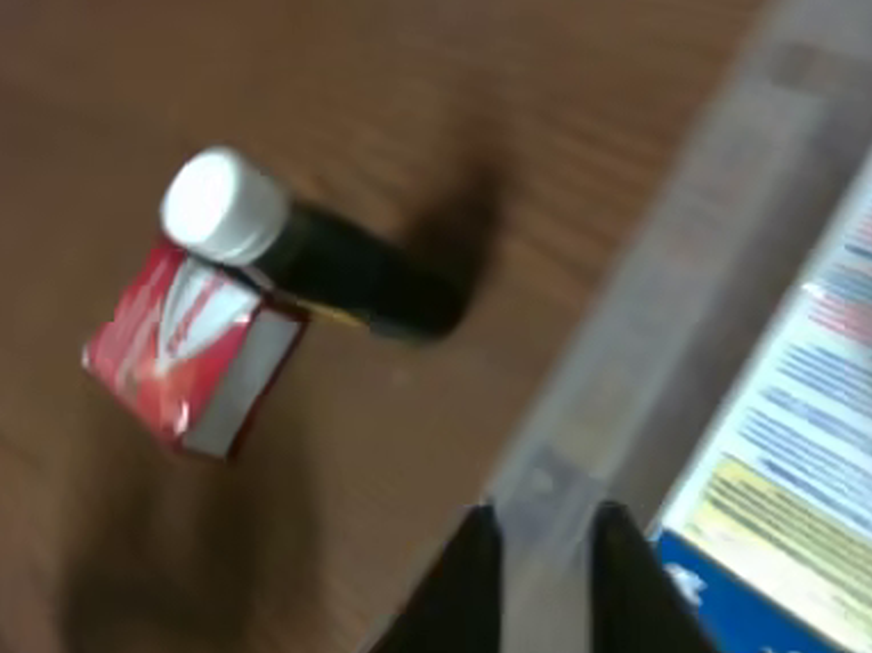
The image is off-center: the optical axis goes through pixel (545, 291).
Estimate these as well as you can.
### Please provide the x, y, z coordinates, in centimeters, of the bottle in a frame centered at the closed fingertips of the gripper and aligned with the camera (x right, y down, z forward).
-7.4, -4.5, 14.0

